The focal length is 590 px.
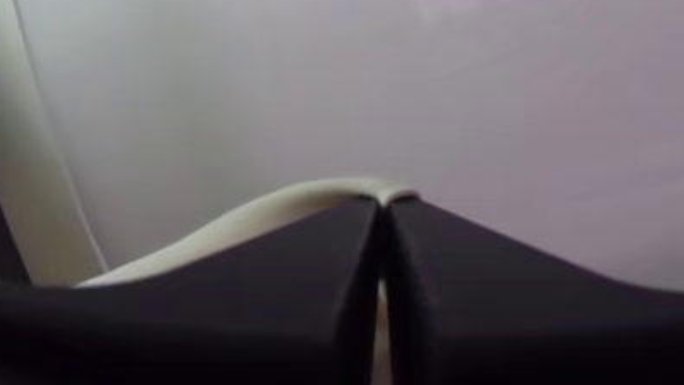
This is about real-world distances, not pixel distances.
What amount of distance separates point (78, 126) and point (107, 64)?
202 millimetres

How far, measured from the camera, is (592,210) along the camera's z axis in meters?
0.61

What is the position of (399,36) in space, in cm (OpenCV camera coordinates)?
(6.6, -17.9, 66.4)

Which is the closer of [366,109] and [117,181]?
[366,109]

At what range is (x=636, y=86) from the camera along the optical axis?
0.54 metres

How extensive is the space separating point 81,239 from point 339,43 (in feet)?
2.96

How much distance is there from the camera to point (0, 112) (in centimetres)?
138.5

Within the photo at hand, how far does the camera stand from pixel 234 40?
809mm

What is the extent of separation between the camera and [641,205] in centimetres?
57.9

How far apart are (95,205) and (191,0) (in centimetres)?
57.5

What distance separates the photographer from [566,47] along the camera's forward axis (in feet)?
1.84

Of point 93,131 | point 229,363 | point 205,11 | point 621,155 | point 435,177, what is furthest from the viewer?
point 93,131

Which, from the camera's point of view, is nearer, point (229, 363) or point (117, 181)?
point (229, 363)

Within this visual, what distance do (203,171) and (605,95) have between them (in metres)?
0.63

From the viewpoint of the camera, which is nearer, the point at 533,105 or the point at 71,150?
the point at 533,105

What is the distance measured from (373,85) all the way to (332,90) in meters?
0.06

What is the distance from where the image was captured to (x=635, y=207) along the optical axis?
0.58m

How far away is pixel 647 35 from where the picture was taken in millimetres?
510

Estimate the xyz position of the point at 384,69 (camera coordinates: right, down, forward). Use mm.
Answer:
(50, -146, 691)

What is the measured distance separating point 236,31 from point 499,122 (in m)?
0.39

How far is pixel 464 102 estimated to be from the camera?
65.0 centimetres

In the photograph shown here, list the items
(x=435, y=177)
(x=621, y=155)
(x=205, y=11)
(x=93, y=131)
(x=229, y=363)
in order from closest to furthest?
(x=229, y=363) < (x=621, y=155) < (x=435, y=177) < (x=205, y=11) < (x=93, y=131)

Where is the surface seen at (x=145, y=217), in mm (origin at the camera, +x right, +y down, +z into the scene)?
(-375, 60, 1093)
